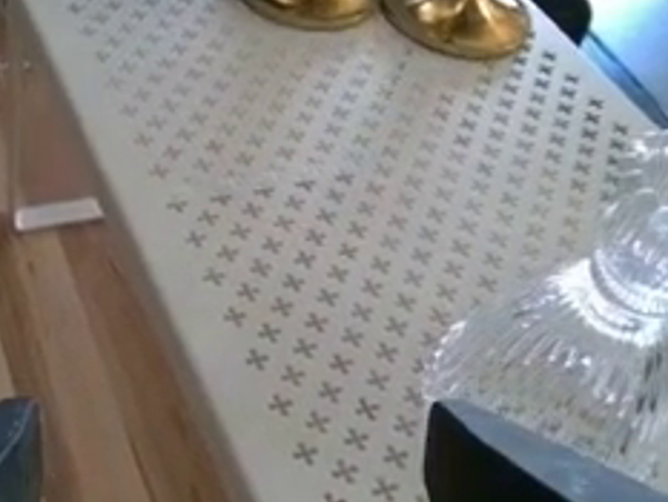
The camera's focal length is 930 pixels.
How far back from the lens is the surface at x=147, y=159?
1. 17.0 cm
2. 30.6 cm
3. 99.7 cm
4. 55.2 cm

2

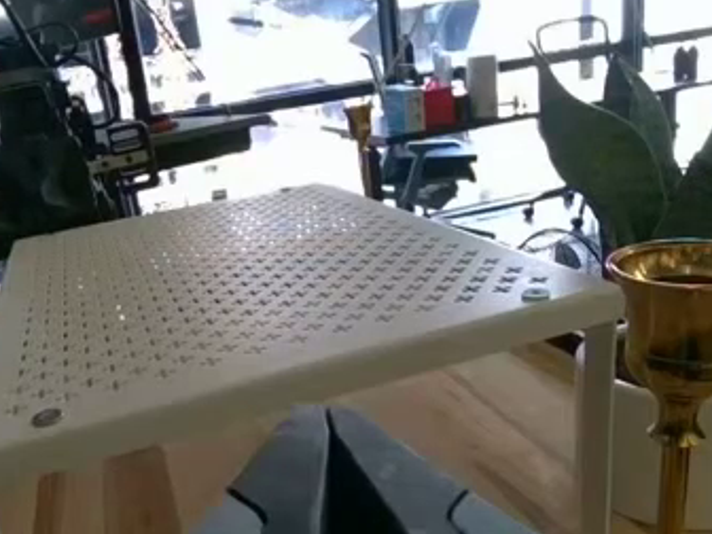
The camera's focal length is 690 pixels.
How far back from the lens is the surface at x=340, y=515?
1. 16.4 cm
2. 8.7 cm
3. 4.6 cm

2

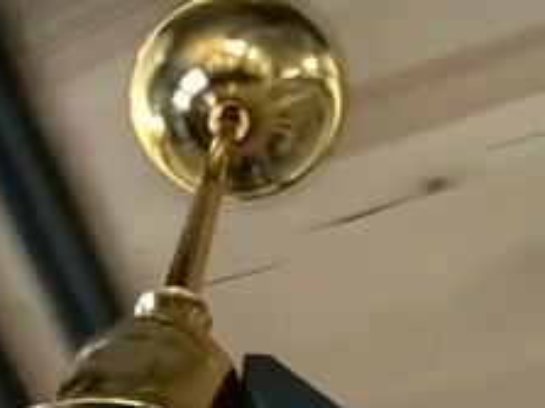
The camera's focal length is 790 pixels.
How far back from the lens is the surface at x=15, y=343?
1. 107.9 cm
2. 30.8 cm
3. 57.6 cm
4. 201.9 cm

2

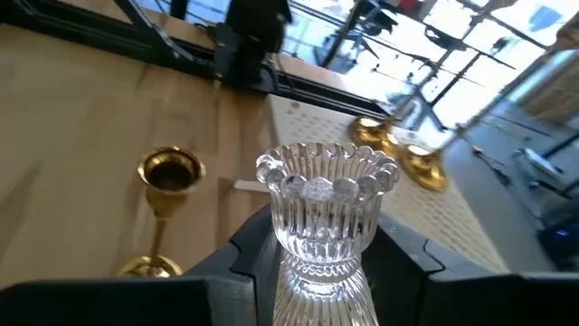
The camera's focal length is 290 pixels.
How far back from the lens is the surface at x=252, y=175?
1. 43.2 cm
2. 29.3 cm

1

